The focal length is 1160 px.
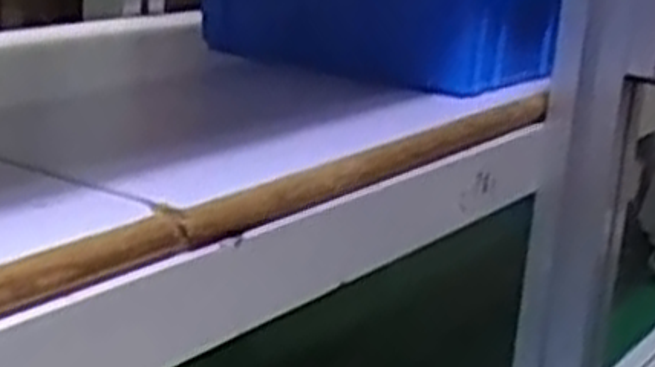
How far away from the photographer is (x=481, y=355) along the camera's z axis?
868mm

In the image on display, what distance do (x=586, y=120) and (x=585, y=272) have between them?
91mm

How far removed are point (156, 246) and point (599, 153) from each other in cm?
30.9

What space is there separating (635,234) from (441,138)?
659 millimetres

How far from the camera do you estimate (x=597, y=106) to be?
1.965ft

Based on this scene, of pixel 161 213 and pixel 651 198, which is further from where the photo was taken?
pixel 651 198

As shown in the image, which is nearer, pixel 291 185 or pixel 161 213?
pixel 161 213

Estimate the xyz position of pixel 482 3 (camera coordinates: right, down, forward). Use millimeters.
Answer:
(76, -88, 564)

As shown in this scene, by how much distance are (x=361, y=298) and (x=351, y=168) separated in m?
0.462

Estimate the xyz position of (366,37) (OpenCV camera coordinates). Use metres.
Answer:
(0.020, -0.076, 0.604)

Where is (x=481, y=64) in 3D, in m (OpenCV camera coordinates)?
(0.078, -0.060, 0.589)

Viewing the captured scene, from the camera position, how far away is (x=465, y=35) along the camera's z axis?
0.568 meters

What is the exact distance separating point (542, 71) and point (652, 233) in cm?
53.3

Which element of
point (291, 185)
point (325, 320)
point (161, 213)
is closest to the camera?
point (161, 213)

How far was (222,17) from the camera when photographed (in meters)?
0.661

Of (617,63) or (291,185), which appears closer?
(291,185)

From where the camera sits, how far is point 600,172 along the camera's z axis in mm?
612

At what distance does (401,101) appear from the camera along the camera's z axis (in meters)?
0.614

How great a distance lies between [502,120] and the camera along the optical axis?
57.0cm

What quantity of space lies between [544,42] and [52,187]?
0.316 m

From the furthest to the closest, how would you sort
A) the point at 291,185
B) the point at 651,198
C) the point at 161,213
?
the point at 651,198 > the point at 291,185 > the point at 161,213

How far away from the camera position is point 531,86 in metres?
0.622

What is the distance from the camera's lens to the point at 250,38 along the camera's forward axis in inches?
25.76
